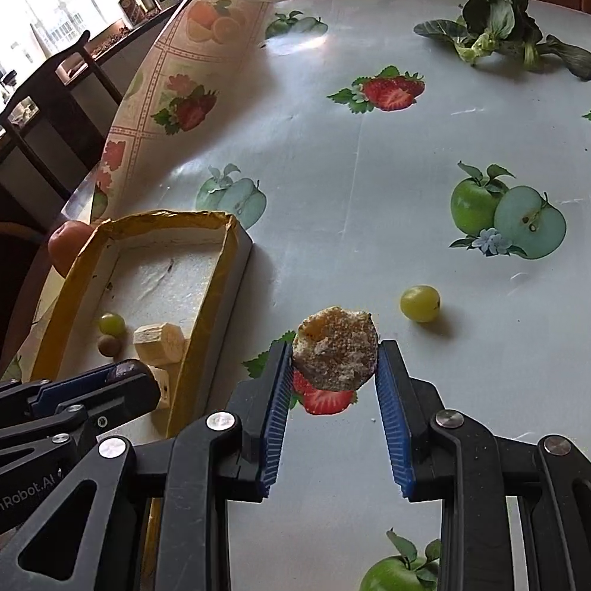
Grasp planning: width of the green grape seen at (418,302)? Reply in plain English.

Measured across, the green grape seen at (418,302) comes to 0.026 meters.

Would the pale crumbly chunk seen at (336,342) go between two walls 0.062 meters apart?

Yes

Estimate the distance between the camera and the pale crumbly chunk seen at (336,342). Reply in plain English.

The range from the camera to the pale crumbly chunk seen at (336,342) is 0.118 meters.

How far away from the viewer does the green grape seen at (418,302) sit? Reply in plain English.

The picture puts the green grape seen at (418,302) at a depth of 0.224 meters.

What's the straight distance from the pale crumbly chunk seen at (336,342) over to the green grape seen at (418,302)? Reply in plain English.

As the crow flies, the pale crumbly chunk seen at (336,342) to the green grape seen at (418,302) is 0.119 meters.

